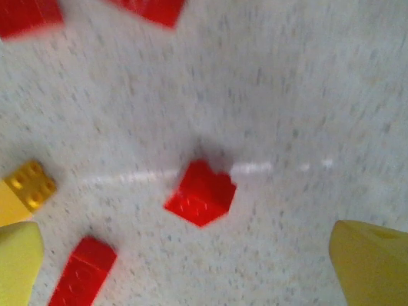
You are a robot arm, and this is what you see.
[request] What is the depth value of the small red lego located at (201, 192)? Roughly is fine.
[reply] 7 in.
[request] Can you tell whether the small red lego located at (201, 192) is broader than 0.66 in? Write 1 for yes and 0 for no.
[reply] 1
